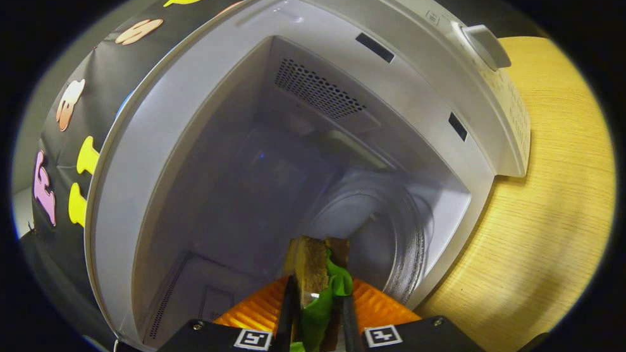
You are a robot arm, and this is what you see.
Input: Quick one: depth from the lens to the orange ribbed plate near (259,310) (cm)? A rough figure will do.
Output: 8 cm
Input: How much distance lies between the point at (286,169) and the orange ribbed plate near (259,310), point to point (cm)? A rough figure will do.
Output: 24 cm
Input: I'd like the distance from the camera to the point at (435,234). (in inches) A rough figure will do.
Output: 5 in
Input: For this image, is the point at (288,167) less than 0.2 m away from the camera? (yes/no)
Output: No
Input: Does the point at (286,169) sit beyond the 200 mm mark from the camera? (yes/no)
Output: Yes
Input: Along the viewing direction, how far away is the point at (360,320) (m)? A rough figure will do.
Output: 0.07 m
